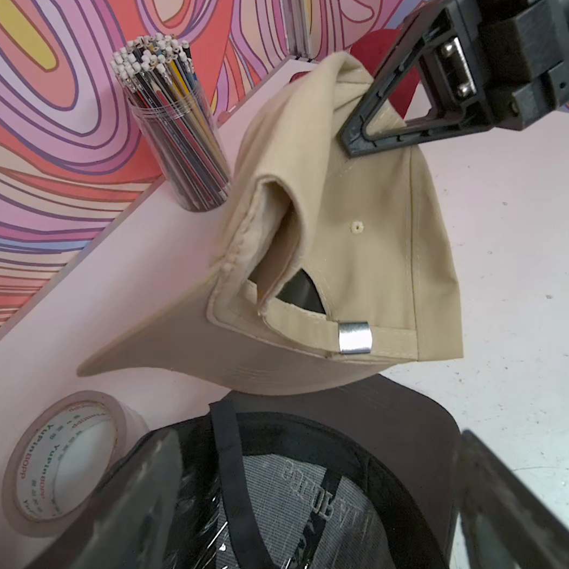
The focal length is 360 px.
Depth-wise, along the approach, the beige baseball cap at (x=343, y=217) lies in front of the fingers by 0.157 meters.
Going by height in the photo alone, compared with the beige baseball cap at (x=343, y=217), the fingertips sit lower.
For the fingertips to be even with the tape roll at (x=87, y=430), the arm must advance 0.170 meters.
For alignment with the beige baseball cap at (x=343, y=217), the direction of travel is right.
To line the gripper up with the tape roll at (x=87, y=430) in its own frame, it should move 0.211 meters left and 0.213 meters down.
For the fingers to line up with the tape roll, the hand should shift 0.211 meters left.
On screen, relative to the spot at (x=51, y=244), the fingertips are lower.
